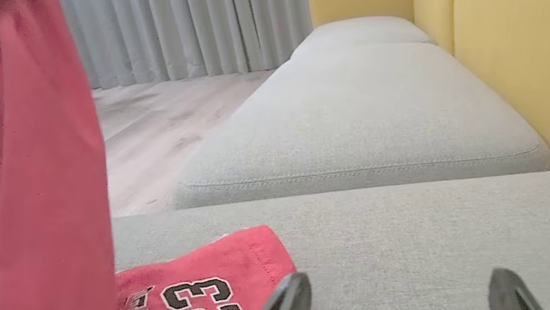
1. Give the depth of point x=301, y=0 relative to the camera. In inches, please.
139.5 inches
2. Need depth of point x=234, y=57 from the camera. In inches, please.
147.9 inches
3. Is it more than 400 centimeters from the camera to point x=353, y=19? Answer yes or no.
no
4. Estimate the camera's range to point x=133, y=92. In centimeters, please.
364.1 centimeters
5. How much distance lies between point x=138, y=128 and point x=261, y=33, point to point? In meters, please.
1.482 meters
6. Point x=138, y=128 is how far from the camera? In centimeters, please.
253.2 centimeters
